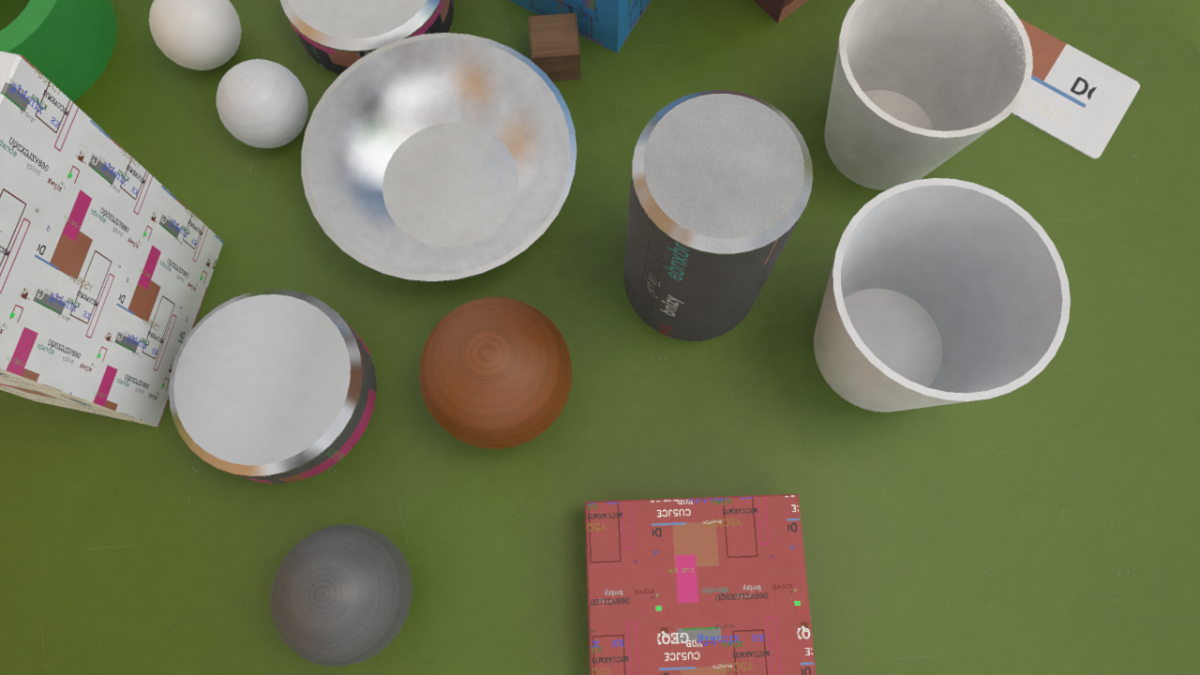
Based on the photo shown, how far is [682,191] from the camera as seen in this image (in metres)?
0.312

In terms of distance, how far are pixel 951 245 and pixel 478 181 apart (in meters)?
0.227

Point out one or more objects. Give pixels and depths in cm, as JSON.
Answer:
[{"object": "ball", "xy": [341, 595], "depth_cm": 33.7}]

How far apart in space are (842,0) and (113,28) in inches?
15.51

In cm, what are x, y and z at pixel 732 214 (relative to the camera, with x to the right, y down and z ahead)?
(4.7, -4.4, 30.9)

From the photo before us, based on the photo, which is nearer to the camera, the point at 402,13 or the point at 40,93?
the point at 40,93

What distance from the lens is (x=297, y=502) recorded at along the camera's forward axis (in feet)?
1.318

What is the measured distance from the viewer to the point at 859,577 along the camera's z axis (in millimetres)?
393

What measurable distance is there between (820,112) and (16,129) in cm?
35.6

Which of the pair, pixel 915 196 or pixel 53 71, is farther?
pixel 53 71

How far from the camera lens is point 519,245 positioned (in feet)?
1.330

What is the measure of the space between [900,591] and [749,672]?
85 mm

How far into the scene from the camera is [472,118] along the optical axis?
1.476 ft

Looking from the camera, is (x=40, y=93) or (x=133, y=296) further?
(x=133, y=296)

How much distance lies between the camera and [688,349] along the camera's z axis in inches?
16.62

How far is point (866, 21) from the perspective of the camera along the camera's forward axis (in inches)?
15.92

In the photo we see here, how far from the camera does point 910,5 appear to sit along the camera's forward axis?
406 mm

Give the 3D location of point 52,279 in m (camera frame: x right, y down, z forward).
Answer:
(-0.200, -0.021, 0.319)
